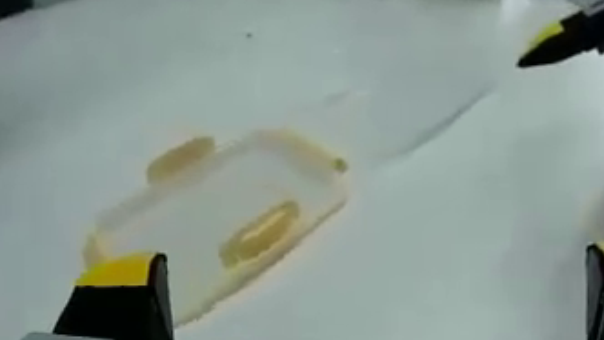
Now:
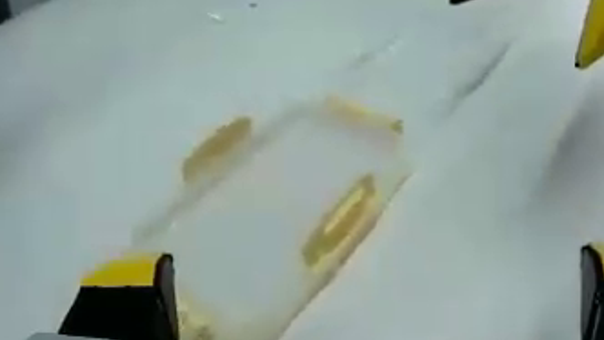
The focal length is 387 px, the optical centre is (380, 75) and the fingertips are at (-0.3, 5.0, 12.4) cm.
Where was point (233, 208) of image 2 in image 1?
[183, 212]
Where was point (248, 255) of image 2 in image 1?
[186, 252]
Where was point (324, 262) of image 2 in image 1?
[242, 267]
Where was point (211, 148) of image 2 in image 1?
[174, 159]
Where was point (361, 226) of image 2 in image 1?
[283, 243]
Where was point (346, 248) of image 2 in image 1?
[266, 259]
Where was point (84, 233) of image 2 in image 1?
[64, 219]
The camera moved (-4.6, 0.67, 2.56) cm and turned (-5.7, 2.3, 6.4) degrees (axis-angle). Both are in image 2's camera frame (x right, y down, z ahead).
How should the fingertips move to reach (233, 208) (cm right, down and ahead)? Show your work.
In image 1: (183, 212)
Lens distortion: too large to triangulate
Depth by eye ≈ 21.0 cm
Right of the camera ≈ -8.8 cm
Down from the camera ≈ 7.9 cm
Offset = (right, down, depth) − fingertips = (-8.8, 7.9, 21.0) − (-0.3, 5.0, 12.4) = (-8.5, 2.9, 8.6) cm
Between the fingers? no
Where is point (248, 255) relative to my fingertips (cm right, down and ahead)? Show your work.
In image 1: (186, 252)
Lens distortion: too large to triangulate
Depth by eye ≈ 18.2 cm
Right of the camera ≈ -7.1 cm
Down from the camera ≈ 9.6 cm
Offset = (right, down, depth) − fingertips = (-7.1, 9.6, 18.2) − (-0.3, 5.0, 12.4) = (-6.8, 4.6, 5.8) cm
Between the fingers? no
